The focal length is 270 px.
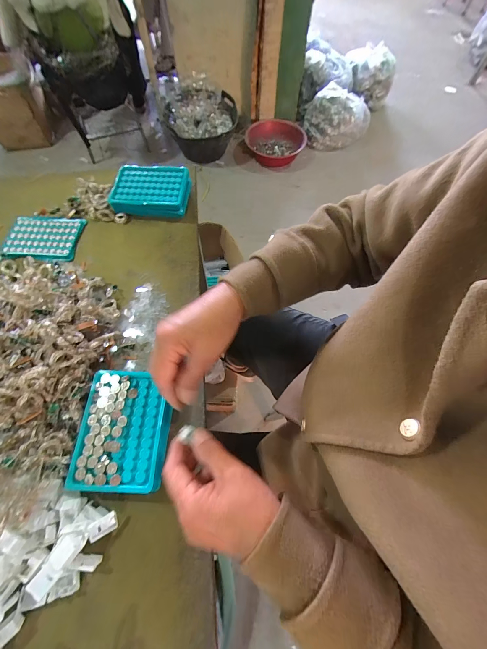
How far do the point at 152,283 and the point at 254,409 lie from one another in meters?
0.76

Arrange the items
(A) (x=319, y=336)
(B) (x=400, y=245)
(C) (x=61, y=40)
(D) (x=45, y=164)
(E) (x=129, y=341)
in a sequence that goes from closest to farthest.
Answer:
(B) (x=400, y=245) < (E) (x=129, y=341) < (A) (x=319, y=336) < (C) (x=61, y=40) < (D) (x=45, y=164)

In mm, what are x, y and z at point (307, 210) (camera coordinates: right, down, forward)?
(347, -620, 1484)

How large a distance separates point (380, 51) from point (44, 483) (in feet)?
8.40

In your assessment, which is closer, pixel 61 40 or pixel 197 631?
pixel 197 631

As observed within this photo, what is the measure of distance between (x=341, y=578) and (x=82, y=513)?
0.863 ft

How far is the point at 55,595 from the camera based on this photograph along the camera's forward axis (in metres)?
0.27

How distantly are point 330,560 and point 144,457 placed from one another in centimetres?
20.7

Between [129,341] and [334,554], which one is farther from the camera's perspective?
[129,341]

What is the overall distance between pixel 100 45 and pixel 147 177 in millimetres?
1178

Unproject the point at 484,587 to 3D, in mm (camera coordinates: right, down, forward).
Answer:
(125, 136, 141)

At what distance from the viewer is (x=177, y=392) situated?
27.8 cm

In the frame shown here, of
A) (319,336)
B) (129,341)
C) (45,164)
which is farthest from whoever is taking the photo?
(45,164)

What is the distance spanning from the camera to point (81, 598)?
27.5 cm

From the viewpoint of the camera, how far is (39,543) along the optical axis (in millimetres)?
285

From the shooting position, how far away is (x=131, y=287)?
17.12 inches

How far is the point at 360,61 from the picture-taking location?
68.27 inches

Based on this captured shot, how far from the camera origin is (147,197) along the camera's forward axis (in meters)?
0.48

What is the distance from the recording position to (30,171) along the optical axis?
5.272ft

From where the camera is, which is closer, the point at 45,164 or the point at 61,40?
the point at 61,40

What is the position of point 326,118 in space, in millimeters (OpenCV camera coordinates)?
(479, -1186, 1562)

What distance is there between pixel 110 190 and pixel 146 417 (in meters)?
0.43

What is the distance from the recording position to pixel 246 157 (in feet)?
5.48
